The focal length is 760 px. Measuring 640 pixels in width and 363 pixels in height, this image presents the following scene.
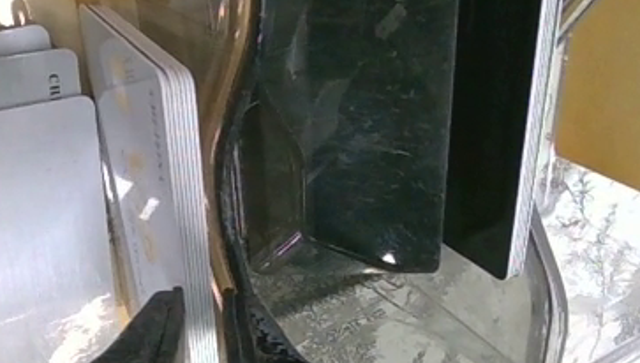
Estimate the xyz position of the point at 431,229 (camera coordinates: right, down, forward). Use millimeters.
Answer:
(29, 13, 211)

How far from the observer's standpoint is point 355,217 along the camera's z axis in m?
0.21

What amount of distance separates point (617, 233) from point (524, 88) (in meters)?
0.18

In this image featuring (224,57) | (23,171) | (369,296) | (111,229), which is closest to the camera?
(224,57)

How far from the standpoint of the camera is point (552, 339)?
20.7 centimetres

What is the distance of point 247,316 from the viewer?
122mm

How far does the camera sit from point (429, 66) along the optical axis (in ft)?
0.62

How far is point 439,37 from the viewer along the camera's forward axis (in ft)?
0.61

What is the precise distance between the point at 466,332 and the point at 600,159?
7.7 centimetres

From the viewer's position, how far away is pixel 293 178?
8.14 inches

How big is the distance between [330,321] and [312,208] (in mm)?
58

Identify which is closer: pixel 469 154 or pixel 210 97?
pixel 210 97

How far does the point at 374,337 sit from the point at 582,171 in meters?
0.10

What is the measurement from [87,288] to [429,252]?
0.09 meters

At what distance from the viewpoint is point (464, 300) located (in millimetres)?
230

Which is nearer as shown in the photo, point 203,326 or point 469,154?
point 203,326

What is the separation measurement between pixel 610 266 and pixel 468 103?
0.18m

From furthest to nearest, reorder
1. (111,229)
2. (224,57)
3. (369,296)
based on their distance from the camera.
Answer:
(369,296) → (111,229) → (224,57)

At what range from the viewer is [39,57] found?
16.1 centimetres

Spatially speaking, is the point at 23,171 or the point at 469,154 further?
the point at 469,154

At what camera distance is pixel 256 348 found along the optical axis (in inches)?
4.17

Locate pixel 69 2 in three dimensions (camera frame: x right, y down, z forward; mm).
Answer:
(-56, -40, 164)

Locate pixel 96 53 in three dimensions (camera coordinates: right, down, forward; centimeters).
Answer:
(-4.9, -2.8, 16.3)
